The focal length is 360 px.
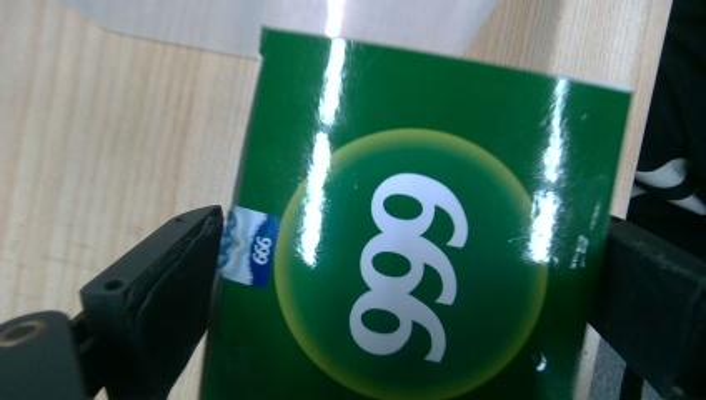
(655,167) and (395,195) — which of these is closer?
(395,195)

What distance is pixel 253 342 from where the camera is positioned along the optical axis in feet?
0.250

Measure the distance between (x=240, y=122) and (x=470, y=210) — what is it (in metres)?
0.116

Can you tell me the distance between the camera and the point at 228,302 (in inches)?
2.82

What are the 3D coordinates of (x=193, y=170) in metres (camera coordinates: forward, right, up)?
(0.158, -0.070, 0.013)

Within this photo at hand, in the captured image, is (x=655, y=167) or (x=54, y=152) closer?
(x=54, y=152)

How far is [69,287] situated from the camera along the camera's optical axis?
0.532ft

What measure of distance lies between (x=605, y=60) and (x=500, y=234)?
0.119 metres

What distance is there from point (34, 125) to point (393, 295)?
0.185m

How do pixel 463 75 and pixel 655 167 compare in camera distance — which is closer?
pixel 463 75

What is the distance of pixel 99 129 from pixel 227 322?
5.42 inches

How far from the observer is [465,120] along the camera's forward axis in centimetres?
7.3

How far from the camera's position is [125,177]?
0.160 meters

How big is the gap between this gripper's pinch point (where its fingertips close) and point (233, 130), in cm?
8.4

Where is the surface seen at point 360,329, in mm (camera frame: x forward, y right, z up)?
(74, 1, -26)

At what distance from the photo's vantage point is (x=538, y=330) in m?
0.074

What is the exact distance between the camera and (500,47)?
14.7 centimetres

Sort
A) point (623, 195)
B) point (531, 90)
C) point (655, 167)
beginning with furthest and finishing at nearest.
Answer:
point (655, 167) → point (623, 195) → point (531, 90)

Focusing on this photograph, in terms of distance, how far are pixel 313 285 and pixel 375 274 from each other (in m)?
0.013

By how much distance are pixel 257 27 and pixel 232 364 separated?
13.5 cm

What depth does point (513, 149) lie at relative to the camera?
7.3 centimetres

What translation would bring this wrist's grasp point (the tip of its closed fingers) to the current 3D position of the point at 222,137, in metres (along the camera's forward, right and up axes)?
(0.043, -0.066, 0.035)

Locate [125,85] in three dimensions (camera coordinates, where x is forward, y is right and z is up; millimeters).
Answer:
(160, -101, 51)

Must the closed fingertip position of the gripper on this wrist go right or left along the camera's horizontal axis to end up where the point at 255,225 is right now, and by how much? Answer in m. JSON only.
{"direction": "left", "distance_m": 0.030}

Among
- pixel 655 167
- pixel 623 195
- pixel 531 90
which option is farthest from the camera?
pixel 655 167

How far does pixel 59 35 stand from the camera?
0.531ft

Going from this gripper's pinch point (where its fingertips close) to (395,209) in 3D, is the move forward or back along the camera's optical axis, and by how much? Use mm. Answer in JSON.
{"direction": "back", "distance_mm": 40}
